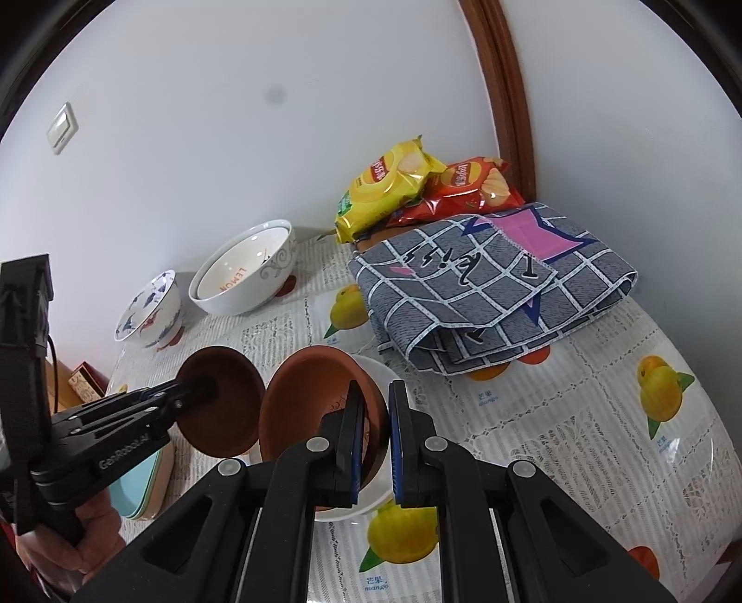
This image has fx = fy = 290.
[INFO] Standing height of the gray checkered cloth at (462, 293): 6.5 centimetres
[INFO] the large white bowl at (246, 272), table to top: 6.9 centimetres
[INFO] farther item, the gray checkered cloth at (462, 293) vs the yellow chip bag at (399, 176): The yellow chip bag
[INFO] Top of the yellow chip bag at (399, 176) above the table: 11.7 centimetres
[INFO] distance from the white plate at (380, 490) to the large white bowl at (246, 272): 43.5 centimetres
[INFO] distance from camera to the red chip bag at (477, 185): 33.0 centimetres
